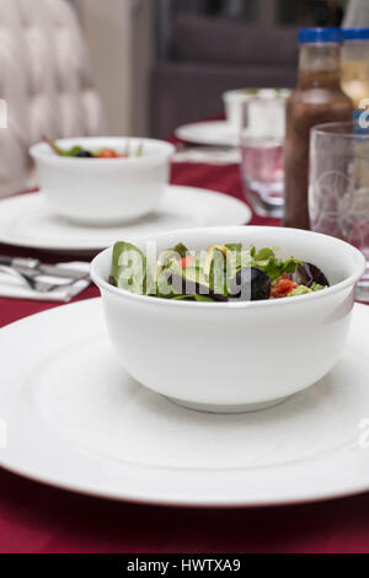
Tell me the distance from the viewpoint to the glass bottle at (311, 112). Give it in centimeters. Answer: about 118 centimeters
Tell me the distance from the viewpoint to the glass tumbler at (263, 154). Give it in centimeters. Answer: about 133 centimeters
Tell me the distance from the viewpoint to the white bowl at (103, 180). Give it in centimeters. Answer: about 120 centimeters
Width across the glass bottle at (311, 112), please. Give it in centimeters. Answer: about 6 centimeters
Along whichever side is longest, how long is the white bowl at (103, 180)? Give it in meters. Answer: about 0.13 meters
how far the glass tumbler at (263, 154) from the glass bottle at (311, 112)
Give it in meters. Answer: about 0.16 meters
